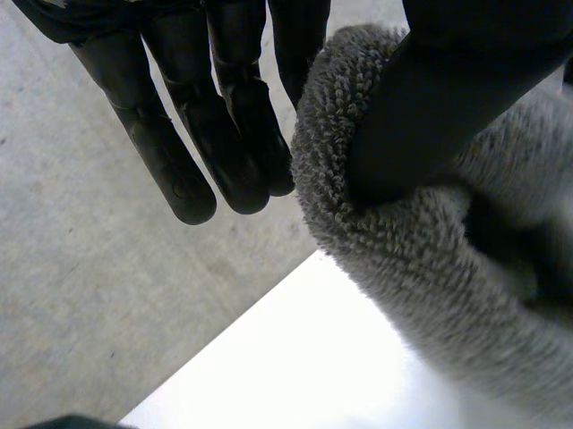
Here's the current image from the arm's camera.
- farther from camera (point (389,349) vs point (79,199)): Point (79,199).
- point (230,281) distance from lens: 28.0 inches.
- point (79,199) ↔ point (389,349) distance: 21.4 inches.
